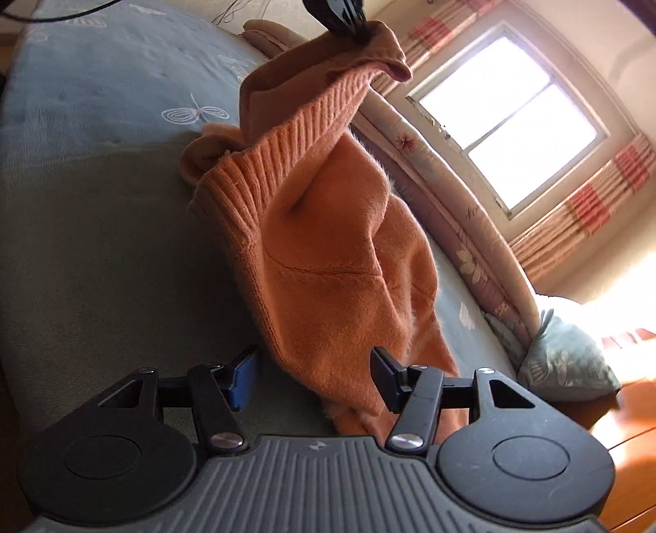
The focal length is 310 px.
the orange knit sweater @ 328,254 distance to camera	19.0 centimeters.
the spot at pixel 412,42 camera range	197.0 centimeters.
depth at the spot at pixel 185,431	13.1 centimeters.
